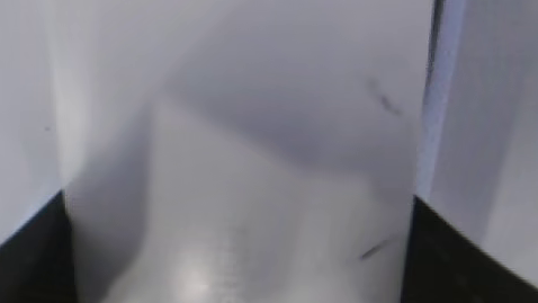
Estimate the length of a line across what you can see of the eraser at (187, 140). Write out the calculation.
Actual size ≈ 6.0 cm
Edges: (59, 140), (417, 140)
Size in the image = 417 − 59 = 358 px
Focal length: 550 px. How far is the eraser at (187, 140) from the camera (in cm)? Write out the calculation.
Depth = focal length × actual size ÷ size in the image = 550 × 6.0 ÷ 358 = 9.2 cm
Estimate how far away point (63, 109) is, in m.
0.092
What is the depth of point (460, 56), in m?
0.118
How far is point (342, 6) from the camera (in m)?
0.084
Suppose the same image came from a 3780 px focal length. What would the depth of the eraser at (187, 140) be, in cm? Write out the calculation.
Depth = focal length × actual size ÷ size in the image = 3780 × 6.0 ÷ 358 = 63.4 cm
